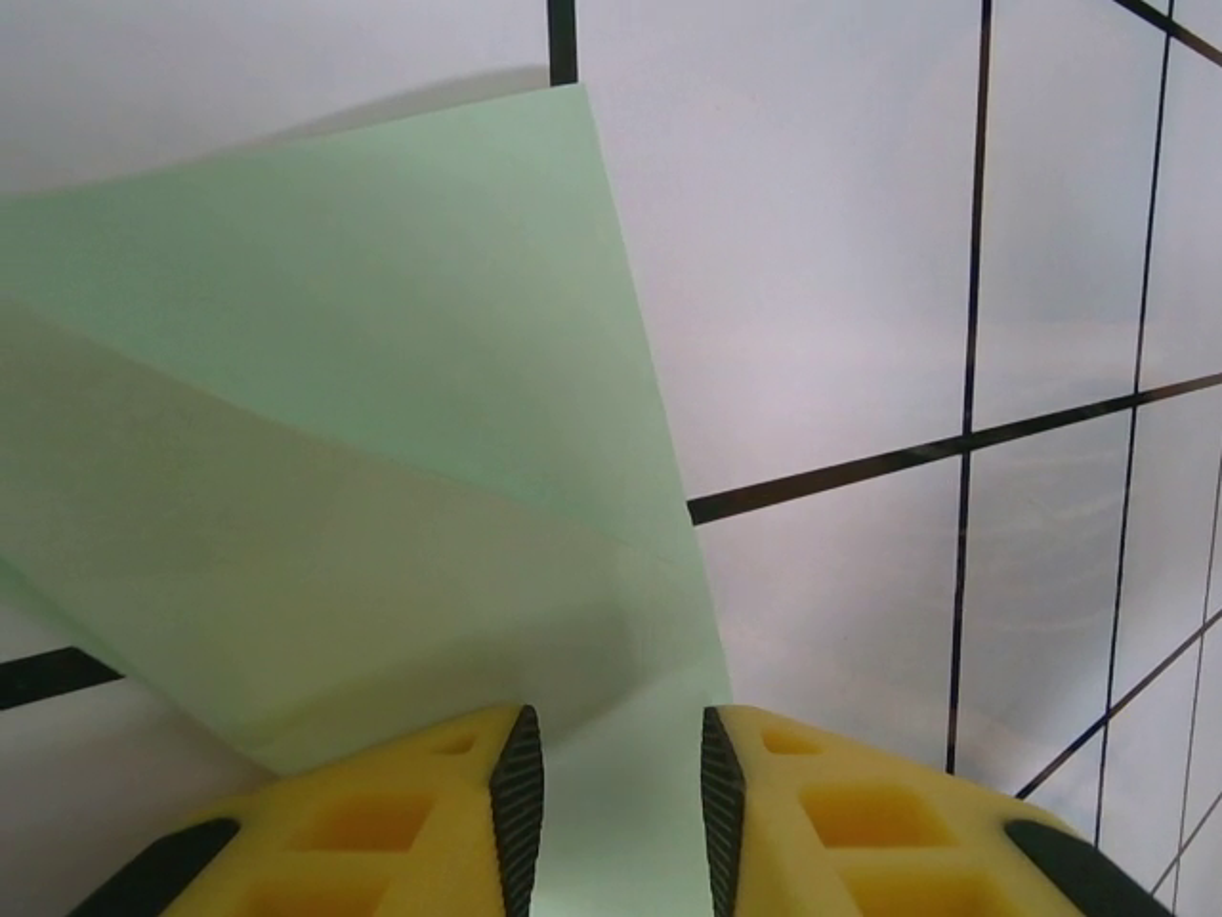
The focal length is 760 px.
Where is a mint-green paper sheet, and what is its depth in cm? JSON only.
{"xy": [344, 421], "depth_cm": 7.7}
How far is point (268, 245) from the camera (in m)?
0.070
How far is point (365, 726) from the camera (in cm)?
8.2
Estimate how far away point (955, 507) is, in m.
0.159
